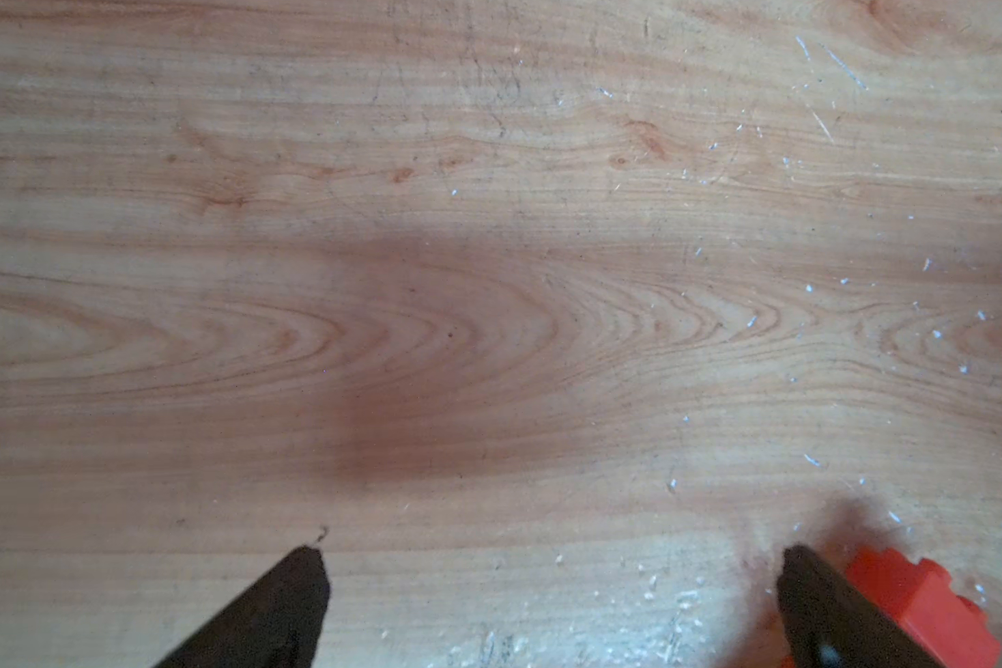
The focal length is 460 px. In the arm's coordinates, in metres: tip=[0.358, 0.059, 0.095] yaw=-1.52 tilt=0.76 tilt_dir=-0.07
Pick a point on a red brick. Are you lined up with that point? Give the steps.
Red brick: pixel (916, 600)
Spot straight below the gripper: (524, 518)
Offset right in the image ≈ 0.128 m
Offset up in the image ≈ -0.023 m
Image right, in the arm's axes = (cos(yaw), sin(yaw)) = (cos(-1.52), sin(-1.52)) = (0.051, -0.999)
Image up, in the arm's axes = (-sin(yaw), cos(yaw)) = (0.999, 0.051)
Move = offset right × image right + offset up × image up = 0.128 × (0.051, -0.999) + (-0.023) × (0.999, 0.051) = (-0.016, -0.129) m
Goal = tip + move = (0.358, 0.059) + (-0.016, -0.129) = (0.342, -0.070) m
Length of the move = √((-0.016)² + (-0.129)²) = 0.130 m
Lined up (within 0.02 m)? 0.130 ≥ 0.02, so no
